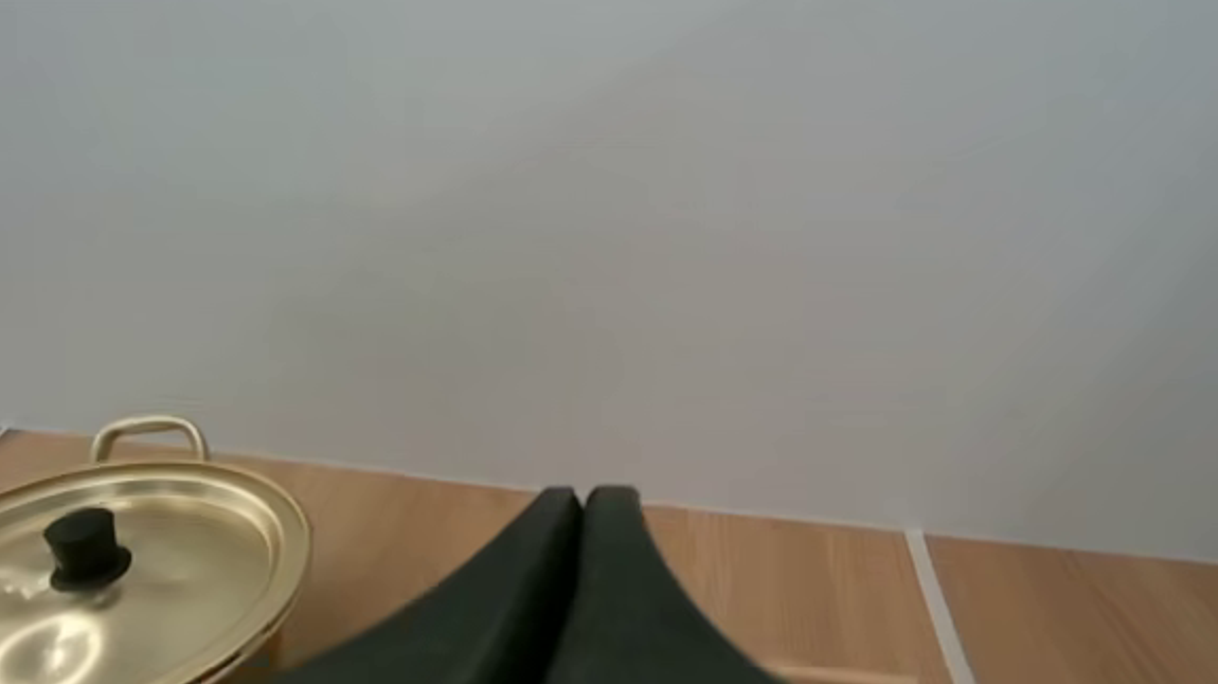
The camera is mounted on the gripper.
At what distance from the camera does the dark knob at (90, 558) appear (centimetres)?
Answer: 32.7 cm
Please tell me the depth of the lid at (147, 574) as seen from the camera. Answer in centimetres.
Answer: 33.8 cm
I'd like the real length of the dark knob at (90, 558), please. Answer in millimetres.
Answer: 33 mm
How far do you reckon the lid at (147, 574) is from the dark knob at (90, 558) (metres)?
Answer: 0.022 m
